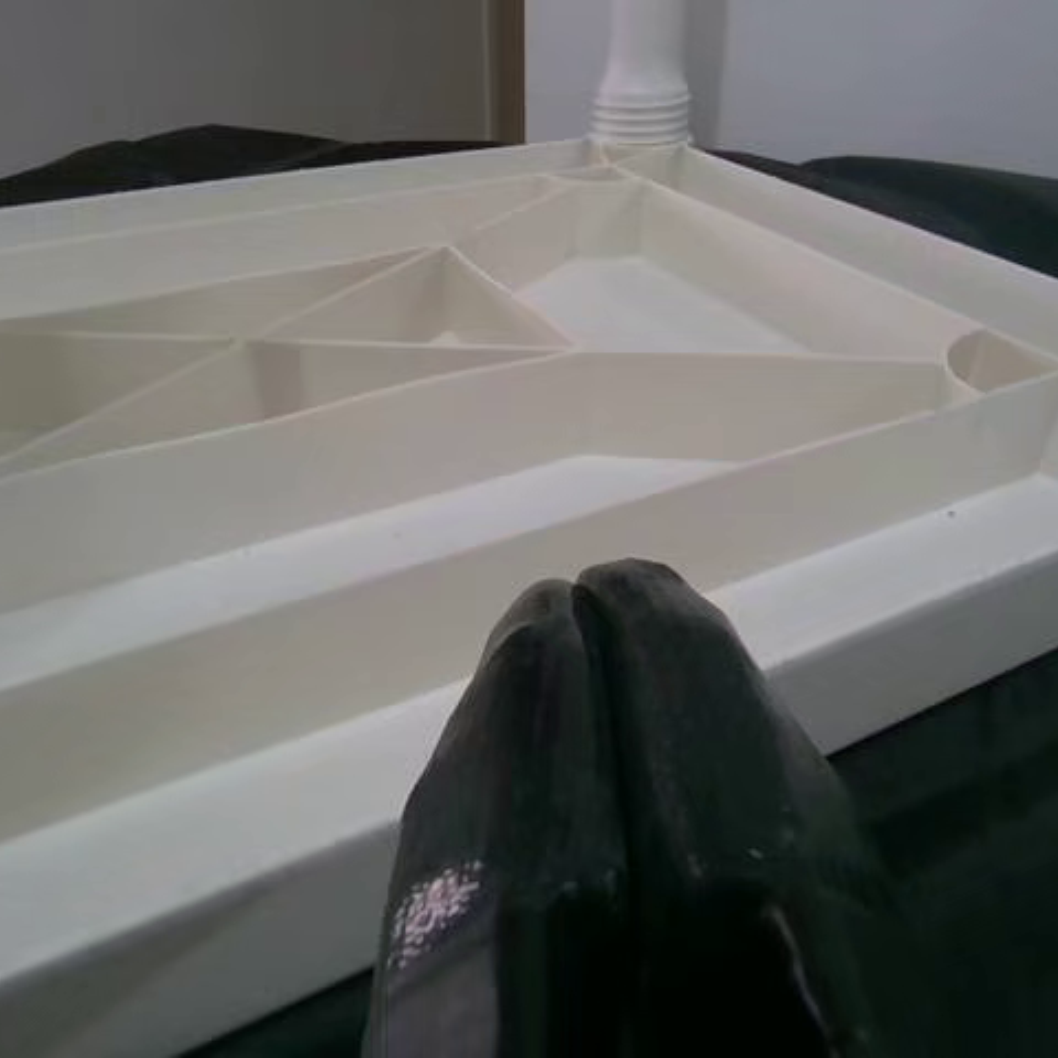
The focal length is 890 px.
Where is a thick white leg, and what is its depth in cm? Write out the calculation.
Location: (646, 34)
Endpoints: (607, 72), (684, 72)
Span in pixels = 684 - 607 = 77 px
Actual span: about 4.6 cm
Depth = focal length * actual span / span in pixels = 890 * 4.6 / 77 = 53.2 cm
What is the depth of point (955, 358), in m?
0.237
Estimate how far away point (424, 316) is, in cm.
28.6
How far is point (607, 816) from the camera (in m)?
0.061
